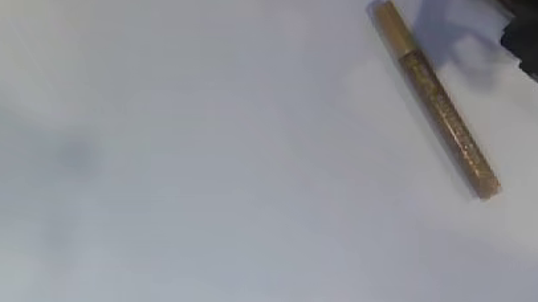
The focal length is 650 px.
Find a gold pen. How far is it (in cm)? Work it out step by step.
Location: (416, 68)
Edge pixels: (379, 3), (491, 195)
Size in the image = √((491 − 379)² + (195 − 3)²) = 222 px
Real size ≈ 12.9 cm
Distance from the camera = focal length × real size / size in the image = 650 × 12.9 / 222 = 37.8 cm
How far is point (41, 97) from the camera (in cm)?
36.5
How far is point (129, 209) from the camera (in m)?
0.370
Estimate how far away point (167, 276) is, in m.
0.372
